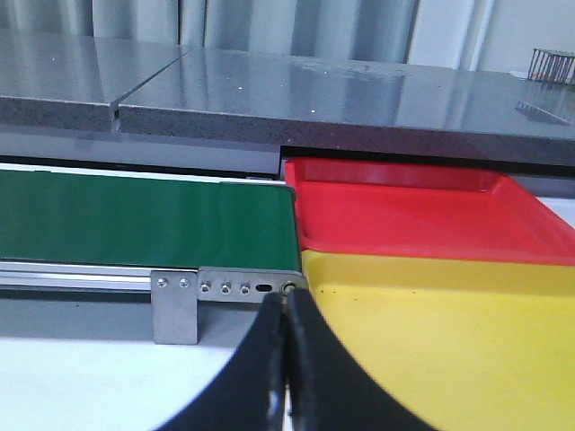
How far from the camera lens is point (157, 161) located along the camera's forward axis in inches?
25.02

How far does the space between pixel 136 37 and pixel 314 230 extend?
89.1 centimetres

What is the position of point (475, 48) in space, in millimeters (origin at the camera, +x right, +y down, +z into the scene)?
(498, -410, 1165)

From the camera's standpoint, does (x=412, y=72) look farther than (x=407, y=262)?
Yes

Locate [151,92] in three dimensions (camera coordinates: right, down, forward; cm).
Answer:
(-19.8, -16.8, 65.9)

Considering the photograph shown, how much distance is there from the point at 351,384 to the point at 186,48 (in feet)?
3.683

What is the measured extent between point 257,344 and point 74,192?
1.246ft

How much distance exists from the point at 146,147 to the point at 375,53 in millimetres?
799

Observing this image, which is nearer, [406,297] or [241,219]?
[241,219]

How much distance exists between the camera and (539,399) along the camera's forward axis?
1.065 feet

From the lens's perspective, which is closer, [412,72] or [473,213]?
[473,213]

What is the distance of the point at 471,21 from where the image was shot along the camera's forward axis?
114.2cm

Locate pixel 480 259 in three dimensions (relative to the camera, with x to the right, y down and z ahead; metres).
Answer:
(0.188, 0.052, 0.429)

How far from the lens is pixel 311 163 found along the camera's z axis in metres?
0.635

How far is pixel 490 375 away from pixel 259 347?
321 mm

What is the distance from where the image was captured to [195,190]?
0.434 metres

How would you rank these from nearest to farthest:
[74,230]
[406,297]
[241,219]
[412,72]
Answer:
[74,230]
[241,219]
[406,297]
[412,72]

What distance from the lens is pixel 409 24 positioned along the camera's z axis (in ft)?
3.810

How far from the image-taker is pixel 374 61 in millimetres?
1209

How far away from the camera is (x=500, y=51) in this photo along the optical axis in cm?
118.4

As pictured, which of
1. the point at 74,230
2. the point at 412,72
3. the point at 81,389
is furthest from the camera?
the point at 412,72

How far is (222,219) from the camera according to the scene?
1.274 ft

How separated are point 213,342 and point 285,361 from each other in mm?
284
